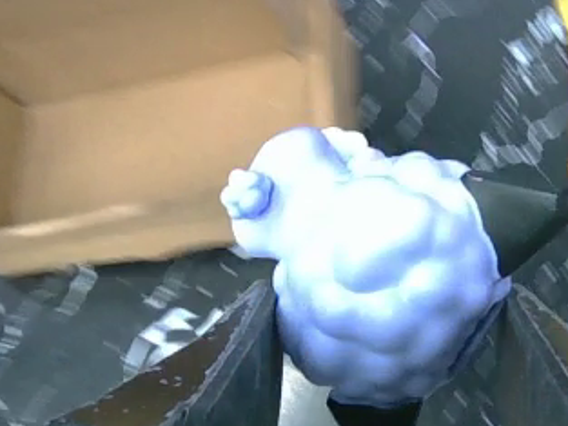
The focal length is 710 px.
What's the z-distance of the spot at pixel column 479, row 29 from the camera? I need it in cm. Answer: 34.8 cm
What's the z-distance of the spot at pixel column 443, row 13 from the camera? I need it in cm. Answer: 35.8 cm
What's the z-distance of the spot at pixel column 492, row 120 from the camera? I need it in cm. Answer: 32.6 cm
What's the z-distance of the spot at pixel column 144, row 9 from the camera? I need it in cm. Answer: 30.5 cm
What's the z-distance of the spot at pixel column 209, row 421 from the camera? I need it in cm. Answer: 8.1 cm
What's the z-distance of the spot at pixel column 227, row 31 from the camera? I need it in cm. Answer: 32.2 cm
